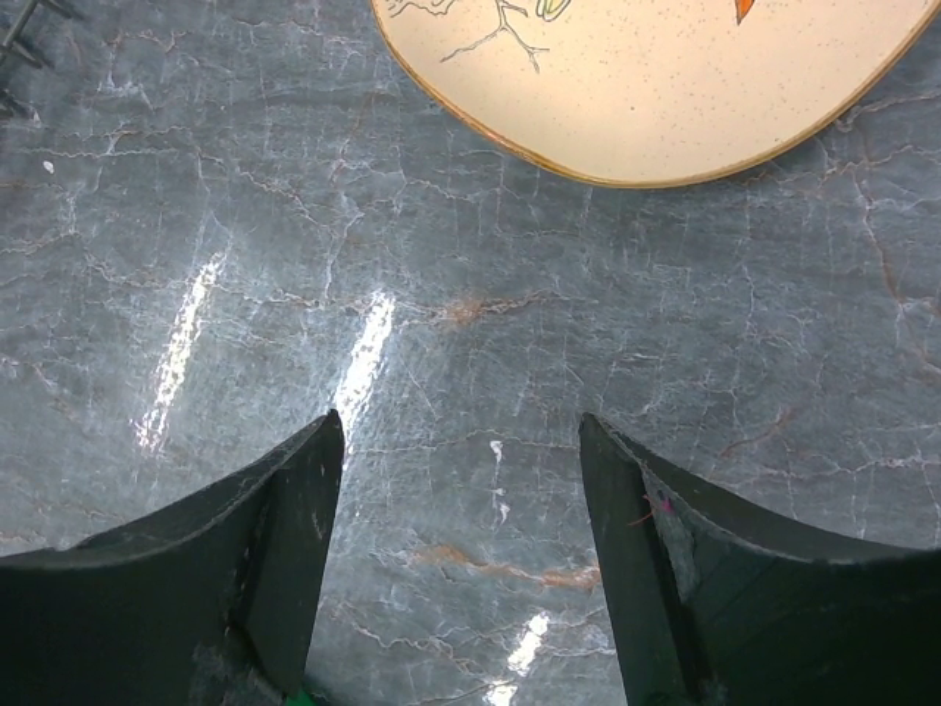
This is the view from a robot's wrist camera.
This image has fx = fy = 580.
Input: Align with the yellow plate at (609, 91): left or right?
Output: right
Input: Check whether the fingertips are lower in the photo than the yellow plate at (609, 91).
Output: yes
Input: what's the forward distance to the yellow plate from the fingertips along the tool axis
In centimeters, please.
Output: about 13 centimetres
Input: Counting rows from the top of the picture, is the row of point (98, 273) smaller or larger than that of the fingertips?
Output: smaller
